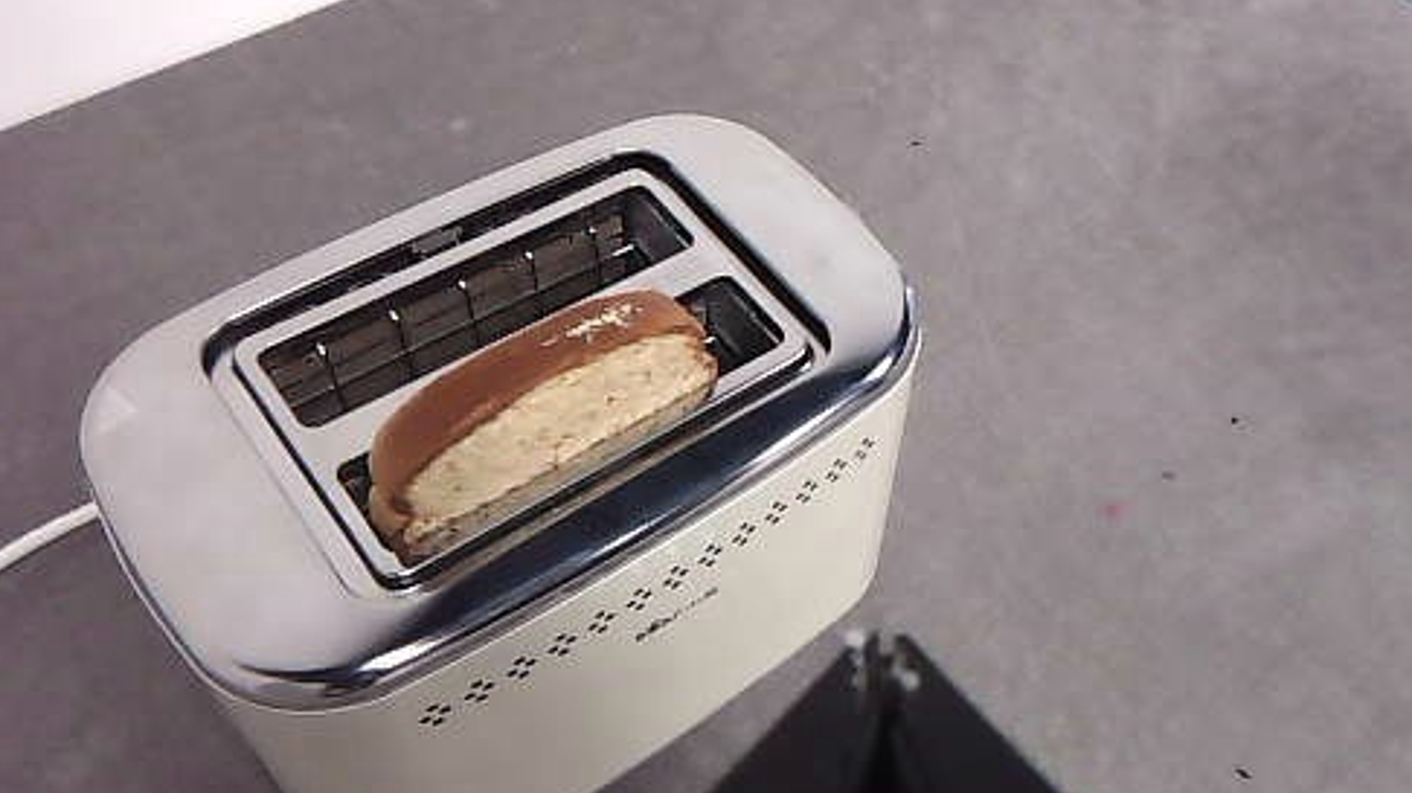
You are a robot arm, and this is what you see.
- Would a small pan to the left move the brown crust closer to the edge of the picture?
= no
- Which side should I shove the brown crust from, right or left, so it slides out of the frame across the more distant side edge?
= left
- If every pixel's x were replaced by width minus x, which side would the toaster land on, right or left?
= right
- Should the operator aim the camera further right or left to push the toaster out of the frame sooner?
= right
